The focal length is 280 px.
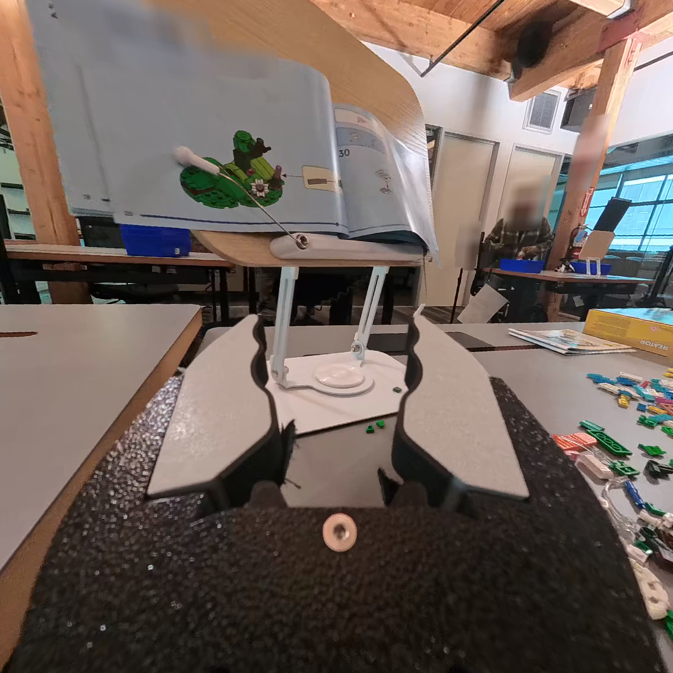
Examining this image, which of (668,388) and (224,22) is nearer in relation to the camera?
(224,22)

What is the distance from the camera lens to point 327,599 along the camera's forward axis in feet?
0.138

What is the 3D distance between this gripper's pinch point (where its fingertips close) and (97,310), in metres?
0.480

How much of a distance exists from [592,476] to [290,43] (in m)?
0.442

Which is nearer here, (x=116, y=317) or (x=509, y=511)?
(x=509, y=511)

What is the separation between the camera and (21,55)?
1.655m

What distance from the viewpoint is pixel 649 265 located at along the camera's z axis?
3.913 metres

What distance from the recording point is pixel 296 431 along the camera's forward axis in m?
0.254

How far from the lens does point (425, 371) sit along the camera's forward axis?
0.302 ft

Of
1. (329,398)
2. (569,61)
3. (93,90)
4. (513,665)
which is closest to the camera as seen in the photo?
(513,665)

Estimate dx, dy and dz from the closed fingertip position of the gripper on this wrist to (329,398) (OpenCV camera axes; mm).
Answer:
(-8, 77, 169)

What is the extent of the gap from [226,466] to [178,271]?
1681 millimetres

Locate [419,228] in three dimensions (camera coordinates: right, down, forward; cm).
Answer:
(8.5, -11.1, 29.0)

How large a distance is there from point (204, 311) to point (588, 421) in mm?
3083

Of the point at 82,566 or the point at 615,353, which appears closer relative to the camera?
the point at 82,566

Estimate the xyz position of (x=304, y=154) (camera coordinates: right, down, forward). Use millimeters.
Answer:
(-25, -145, 224)

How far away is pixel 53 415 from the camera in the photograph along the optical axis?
184 mm

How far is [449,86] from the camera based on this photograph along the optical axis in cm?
357.8

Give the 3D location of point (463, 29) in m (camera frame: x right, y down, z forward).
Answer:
(1.498, -3.618, 3.329)

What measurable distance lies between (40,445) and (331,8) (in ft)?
14.633

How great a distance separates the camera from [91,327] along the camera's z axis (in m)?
0.358

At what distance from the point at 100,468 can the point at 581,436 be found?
0.363 meters

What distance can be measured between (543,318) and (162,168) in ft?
10.480

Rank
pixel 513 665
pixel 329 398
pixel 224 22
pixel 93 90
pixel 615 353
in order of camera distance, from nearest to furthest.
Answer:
pixel 513 665 → pixel 93 90 → pixel 224 22 → pixel 329 398 → pixel 615 353

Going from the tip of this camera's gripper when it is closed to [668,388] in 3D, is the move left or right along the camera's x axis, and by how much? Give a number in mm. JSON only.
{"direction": "right", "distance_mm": 465}

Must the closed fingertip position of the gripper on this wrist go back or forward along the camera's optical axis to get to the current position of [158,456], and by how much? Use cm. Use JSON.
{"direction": "back", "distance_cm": 7.8}

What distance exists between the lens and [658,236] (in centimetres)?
409.8
